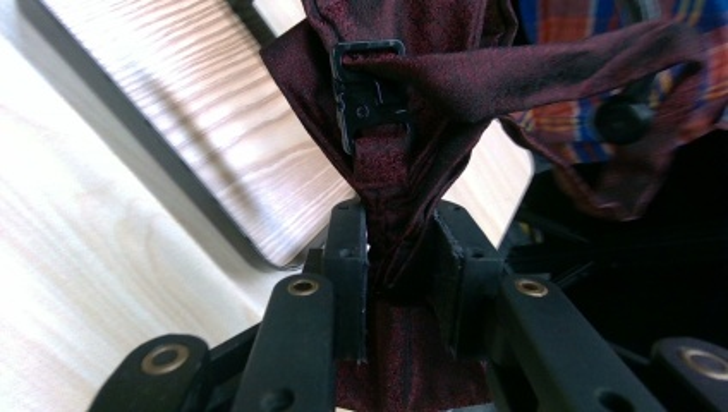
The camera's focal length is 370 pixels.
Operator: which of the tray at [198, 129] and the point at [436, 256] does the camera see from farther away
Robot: tray at [198, 129]
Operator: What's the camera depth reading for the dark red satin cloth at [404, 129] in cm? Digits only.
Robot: 9.5
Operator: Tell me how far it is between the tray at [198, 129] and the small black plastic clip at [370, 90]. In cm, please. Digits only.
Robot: 15.2
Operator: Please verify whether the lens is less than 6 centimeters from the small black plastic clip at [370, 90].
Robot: No
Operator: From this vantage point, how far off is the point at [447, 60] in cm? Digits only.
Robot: 8.3
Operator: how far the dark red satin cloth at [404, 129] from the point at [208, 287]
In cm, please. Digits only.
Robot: 16.0
